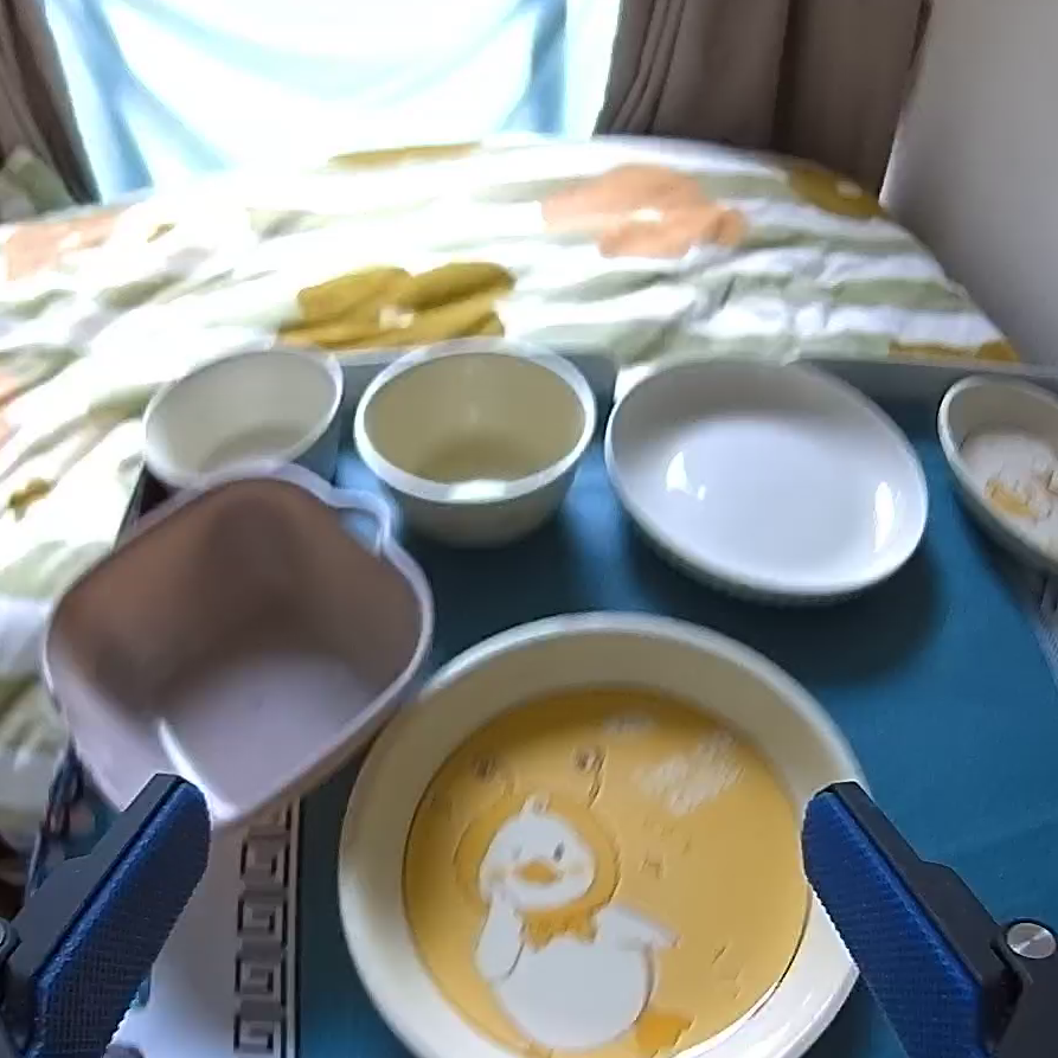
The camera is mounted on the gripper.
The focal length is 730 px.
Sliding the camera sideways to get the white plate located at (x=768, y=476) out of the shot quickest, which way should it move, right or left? left
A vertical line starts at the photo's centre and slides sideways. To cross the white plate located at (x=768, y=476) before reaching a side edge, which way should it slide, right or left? right
